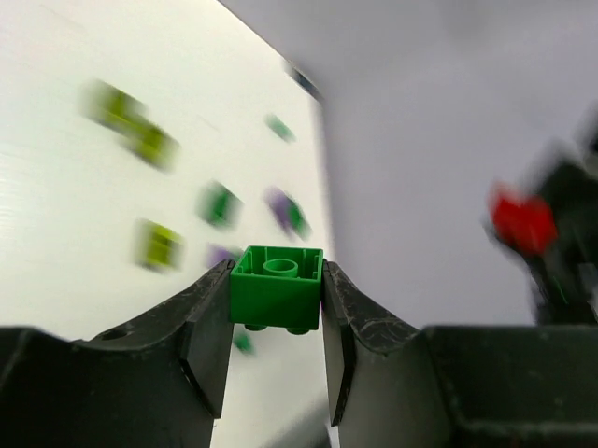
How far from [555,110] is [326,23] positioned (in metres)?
0.467

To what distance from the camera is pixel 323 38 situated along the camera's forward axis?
2.400ft

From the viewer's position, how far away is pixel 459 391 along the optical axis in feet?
0.106

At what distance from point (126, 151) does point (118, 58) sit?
0.105 m

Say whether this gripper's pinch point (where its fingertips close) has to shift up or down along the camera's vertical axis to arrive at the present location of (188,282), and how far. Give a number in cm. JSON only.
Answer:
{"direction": "down", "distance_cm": 5.0}

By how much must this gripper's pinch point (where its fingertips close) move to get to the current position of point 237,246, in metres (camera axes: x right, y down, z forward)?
(-0.075, 0.012, 0.393)

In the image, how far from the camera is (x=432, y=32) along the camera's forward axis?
2.450ft

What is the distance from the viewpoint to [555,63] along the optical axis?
0.695 m

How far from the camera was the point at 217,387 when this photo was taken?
0.106 meters

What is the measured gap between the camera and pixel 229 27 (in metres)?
0.591

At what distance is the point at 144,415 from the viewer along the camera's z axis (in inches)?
2.40

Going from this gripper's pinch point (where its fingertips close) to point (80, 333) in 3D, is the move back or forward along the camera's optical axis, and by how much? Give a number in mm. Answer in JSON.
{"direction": "forward", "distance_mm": 179}

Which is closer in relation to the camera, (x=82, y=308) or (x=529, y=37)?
(x=82, y=308)

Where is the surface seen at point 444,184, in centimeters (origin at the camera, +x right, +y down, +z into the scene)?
(32.8, -9.3, 78.7)

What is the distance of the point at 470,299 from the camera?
2.486 ft

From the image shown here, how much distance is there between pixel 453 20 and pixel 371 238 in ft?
1.559

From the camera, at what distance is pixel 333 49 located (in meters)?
0.778

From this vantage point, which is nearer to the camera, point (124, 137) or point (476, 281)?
point (124, 137)

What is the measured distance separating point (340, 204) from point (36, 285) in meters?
0.688

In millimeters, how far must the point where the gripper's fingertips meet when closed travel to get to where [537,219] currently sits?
183

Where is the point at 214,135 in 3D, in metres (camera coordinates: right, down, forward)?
(-0.112, -0.132, 0.528)

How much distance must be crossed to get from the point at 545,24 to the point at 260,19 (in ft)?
1.807

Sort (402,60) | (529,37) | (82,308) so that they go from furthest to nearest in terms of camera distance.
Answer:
(402,60) → (529,37) → (82,308)

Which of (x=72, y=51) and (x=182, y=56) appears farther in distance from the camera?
(x=182, y=56)

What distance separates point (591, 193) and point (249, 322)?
0.322 m

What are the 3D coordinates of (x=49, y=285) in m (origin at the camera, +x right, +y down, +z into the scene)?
(-0.209, 0.049, 0.312)

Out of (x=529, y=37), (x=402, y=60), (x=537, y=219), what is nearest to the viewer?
(x=537, y=219)
